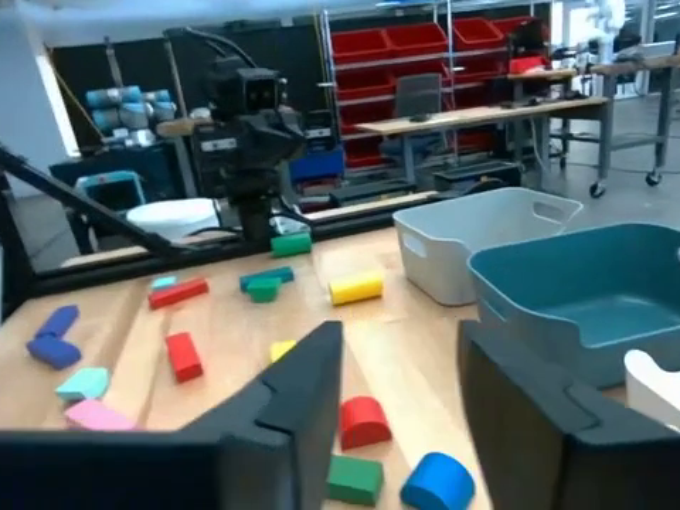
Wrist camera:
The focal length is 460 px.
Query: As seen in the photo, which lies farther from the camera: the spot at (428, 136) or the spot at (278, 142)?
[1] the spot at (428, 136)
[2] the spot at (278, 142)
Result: [1]
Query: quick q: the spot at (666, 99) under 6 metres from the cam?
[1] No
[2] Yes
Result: [2]
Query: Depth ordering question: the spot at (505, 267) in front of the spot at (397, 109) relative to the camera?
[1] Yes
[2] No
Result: [1]
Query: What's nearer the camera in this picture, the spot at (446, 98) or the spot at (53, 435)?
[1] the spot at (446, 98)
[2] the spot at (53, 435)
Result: [2]
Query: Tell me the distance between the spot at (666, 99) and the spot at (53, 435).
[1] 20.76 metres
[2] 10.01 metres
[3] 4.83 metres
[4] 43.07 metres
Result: [3]
